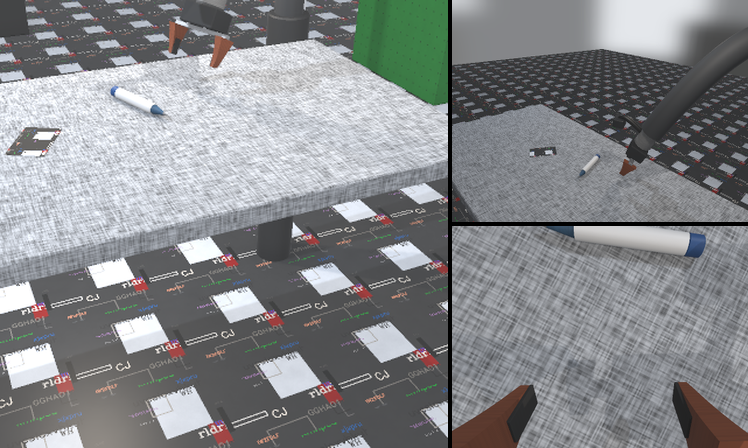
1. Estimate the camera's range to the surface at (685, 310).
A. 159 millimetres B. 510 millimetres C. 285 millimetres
A
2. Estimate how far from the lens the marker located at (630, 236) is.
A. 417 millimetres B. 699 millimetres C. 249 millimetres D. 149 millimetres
D
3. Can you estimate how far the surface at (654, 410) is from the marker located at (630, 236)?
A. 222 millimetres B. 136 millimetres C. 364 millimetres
B
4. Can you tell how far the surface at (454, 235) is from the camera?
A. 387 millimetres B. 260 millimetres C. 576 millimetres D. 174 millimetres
D
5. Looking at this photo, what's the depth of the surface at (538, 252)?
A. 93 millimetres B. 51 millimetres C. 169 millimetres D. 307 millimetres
C
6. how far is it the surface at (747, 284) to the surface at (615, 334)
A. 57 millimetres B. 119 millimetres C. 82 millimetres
B
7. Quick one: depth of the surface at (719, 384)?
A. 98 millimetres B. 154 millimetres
B
